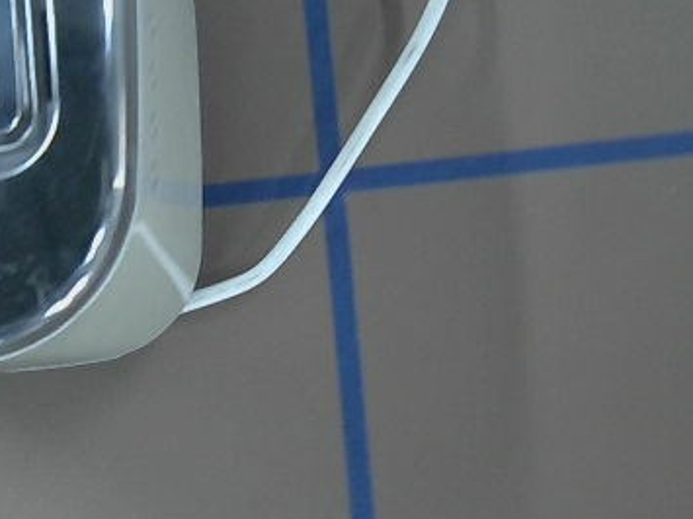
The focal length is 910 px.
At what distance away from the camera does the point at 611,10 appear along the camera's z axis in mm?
401

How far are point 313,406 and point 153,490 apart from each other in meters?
0.077

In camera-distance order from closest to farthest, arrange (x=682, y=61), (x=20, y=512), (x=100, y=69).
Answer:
(x=100, y=69) → (x=20, y=512) → (x=682, y=61)

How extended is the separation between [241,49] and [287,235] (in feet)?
0.269

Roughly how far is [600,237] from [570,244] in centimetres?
1.2

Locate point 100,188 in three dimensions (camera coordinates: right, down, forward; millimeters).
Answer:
(-57, -17, 209)

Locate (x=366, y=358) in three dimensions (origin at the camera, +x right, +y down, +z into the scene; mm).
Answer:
(8, 42, 382)

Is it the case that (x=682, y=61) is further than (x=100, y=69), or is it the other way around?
(x=682, y=61)

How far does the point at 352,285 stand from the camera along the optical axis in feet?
1.262

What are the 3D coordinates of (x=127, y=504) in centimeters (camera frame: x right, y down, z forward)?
(-9.2, 10.4, 37.1)

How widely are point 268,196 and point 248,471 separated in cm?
11.7

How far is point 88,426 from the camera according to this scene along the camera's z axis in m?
0.373

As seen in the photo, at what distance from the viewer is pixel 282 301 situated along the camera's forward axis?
38.2cm

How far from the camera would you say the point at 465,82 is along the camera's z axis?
0.395 meters

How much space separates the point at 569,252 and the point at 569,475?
9.3 centimetres

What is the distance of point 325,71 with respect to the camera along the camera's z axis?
392 mm

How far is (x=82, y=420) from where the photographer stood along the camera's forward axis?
0.373m

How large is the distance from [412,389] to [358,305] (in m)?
0.042

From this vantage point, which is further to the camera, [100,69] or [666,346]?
[666,346]

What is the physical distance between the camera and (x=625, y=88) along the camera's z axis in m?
0.398

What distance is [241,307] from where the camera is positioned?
38.1cm

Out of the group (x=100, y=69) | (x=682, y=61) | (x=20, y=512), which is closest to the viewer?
(x=100, y=69)
